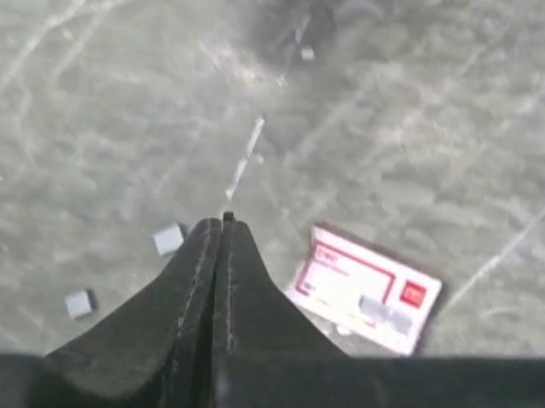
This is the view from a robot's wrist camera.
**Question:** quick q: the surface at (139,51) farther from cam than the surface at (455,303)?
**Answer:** Yes.

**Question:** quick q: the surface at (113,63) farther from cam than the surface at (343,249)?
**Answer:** Yes.

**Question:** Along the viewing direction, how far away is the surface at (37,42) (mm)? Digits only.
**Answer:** 420

